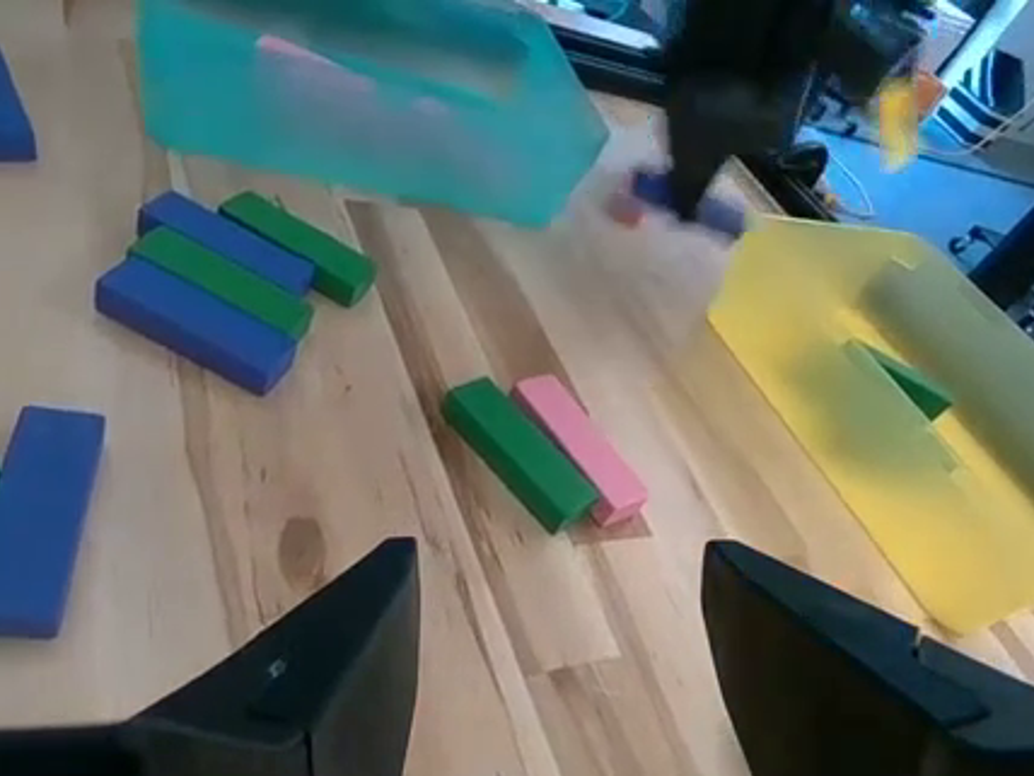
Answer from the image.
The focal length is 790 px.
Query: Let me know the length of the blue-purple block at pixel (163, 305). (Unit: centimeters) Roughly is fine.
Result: It's about 8 cm long.
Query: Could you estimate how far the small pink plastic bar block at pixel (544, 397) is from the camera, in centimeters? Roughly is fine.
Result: The camera is 36 cm from the small pink plastic bar block at pixel (544, 397).
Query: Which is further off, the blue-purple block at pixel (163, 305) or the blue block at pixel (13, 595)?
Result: Looks like the blue-purple block.
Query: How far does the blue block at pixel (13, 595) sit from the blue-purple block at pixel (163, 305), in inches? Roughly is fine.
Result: 5 in or so.
